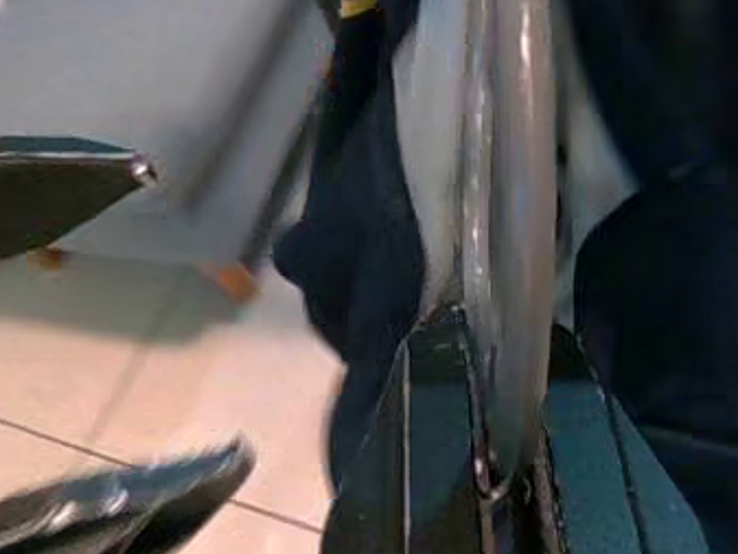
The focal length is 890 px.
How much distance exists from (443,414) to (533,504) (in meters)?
0.011

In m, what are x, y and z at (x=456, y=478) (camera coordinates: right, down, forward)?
(0.007, 0.017, 0.075)

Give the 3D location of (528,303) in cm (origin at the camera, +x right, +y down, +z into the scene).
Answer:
(1.4, 0.2, 7.6)

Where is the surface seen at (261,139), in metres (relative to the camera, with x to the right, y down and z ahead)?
(-0.115, -0.150, 0.958)

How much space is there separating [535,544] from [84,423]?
1.097 m

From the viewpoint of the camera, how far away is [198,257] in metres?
0.962

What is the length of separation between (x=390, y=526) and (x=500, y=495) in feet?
0.040

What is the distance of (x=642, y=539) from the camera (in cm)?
7.1

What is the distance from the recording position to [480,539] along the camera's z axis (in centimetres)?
7.1

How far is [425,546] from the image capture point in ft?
0.231

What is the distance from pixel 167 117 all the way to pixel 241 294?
0.932 feet

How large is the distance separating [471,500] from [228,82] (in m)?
0.852

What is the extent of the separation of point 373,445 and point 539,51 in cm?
3.7

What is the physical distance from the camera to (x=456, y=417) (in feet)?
0.260

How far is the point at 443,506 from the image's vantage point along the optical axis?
0.073 m

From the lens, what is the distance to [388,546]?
70mm

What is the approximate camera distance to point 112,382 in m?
1.117

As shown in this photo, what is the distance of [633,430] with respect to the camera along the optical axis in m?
0.080
